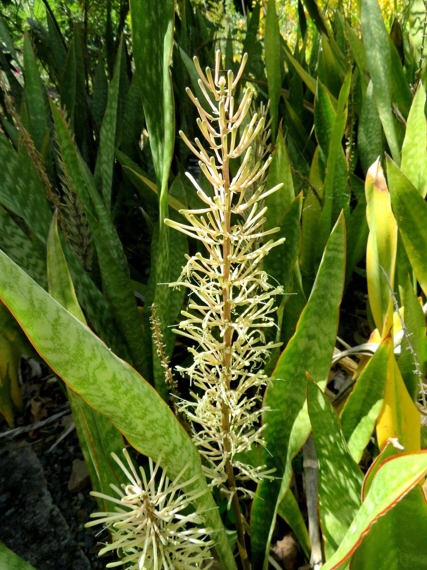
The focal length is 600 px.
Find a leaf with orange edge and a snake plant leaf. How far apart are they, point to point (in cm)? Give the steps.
Leaf with orange edge: at (293, 387), depth ≈ 66.8 cm
Snake plant leaf: at (83, 415), depth ≈ 61.0 cm
Difference across the image ≈ 22.1 cm
Depth difference = 66.8 - 61.0 = 5.8 cm
Straight-line distance = √(difference across the image² + depth difference²) = √(22.1² + 5.8²) = 22.8 cm
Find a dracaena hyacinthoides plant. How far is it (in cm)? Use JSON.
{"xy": [227, 287], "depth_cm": 52.6}
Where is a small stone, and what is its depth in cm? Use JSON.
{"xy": [78, 476], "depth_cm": 90.8}
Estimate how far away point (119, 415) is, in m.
0.48
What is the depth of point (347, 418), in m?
0.69
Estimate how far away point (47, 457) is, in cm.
96.9
